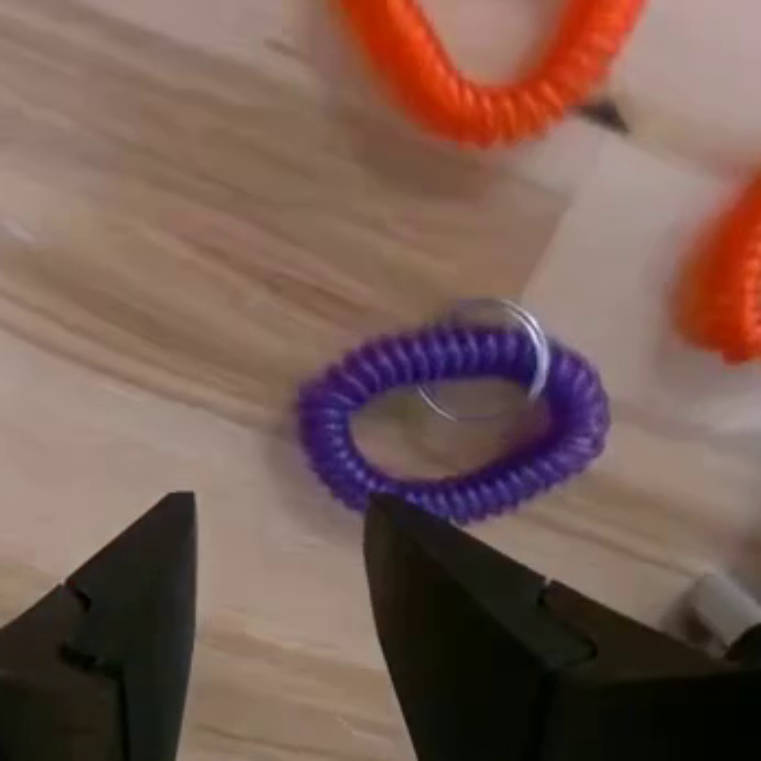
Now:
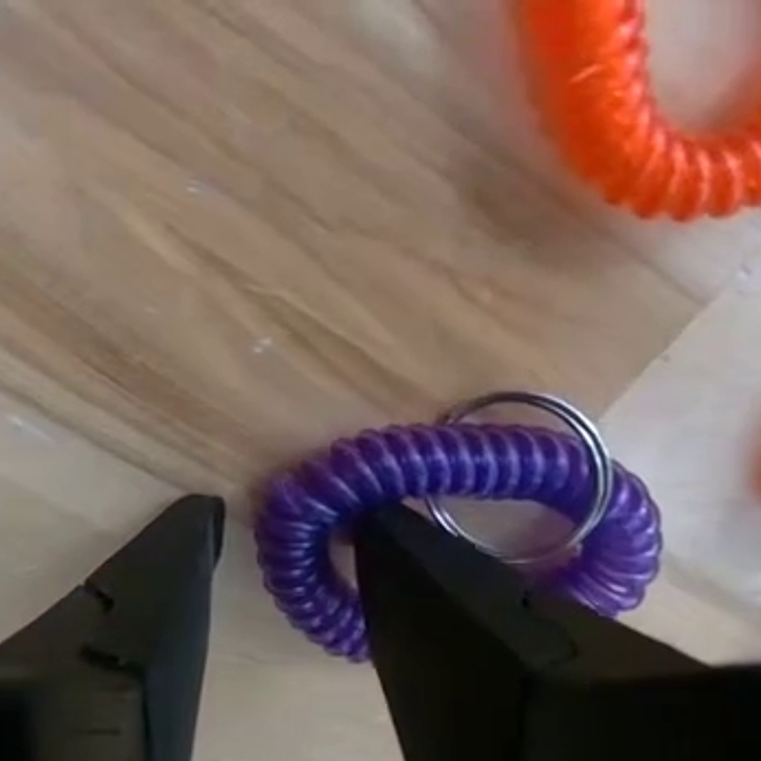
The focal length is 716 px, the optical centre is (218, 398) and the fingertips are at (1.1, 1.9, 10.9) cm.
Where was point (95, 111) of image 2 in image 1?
[112, 172]
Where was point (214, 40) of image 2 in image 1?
[174, 110]
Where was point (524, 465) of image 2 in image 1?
[482, 349]
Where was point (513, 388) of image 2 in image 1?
[454, 296]
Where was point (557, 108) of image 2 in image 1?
[401, 94]
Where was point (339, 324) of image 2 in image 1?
[306, 274]
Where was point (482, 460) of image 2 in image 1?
[450, 350]
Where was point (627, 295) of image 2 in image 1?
[507, 205]
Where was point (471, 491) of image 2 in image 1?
[446, 373]
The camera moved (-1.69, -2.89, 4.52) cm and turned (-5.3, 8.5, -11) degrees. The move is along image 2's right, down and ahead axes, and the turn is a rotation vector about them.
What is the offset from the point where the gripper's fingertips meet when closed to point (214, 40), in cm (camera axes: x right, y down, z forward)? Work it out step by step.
Match in image 1: (174, 110)
Lens distortion: small
Without the rotation = (174, 110) rotated by (5.3, -8.5, 11) degrees = (128, 11)
Shift in x = 128 - 214 = -86 px
Pixels from centre = 128 - 218 = -90 px
Depth = (focal length · move right - pixels from centre · move ahead) / shift = (716 · (-1.69) - (-90) · 4.52) / (-86) = (-1210.04 - (-406.8)) / (-86) = -803.24 / (-86) = 9.3 cm
Right of the camera = (x - centre x) · depth / focal length = (214 - 218) · 9.3 / 716 = -0.1 cm
Down from the camera = (y - centre y) · depth / focal length = (40 - 398) · 9.3 / 716 = -4.7 cm
Offset = (right, down, depth) - fingertips = (-0.1, -4.7, 9.3) - (1.1, 1.9, 10.9) = (-1.2, -6.6, -1.6) cm
Between the fingers? no
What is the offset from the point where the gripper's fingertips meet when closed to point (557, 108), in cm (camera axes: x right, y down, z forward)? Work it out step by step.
Match in image 1: (401, 94)
Lens distortion: small
Without the rotation = (401, 94) rotated by (5.3, -8.5, 11) degrees = (358, 56)
Shift in x = 358 - 557 = -199 px
Pixels from centre = 358 - 218 = 140 px
Depth = (focal length · move right - pixels from centre · move ahead) / shift = (716 · (-1.69) - 140 · 4.52) / (-199) = (-1210.04 - 632.8) / (-199) = -1842.84 / (-199) = 9.3 cm
Right of the camera = (x - centre x) · depth / focal length = (557 - 218) · 9.3 / 716 = 4.4 cm
Down from the camera = (y - centre y) · depth / focal length = (108 - 398) · 9.3 / 716 = -3.8 cm
Offset = (right, down, depth) - fingertips = (4.4, -3.8, 9.3) - (1.1, 1.9, 10.9) = (3.3, -5.7, -1.6) cm
Between the fingers? no
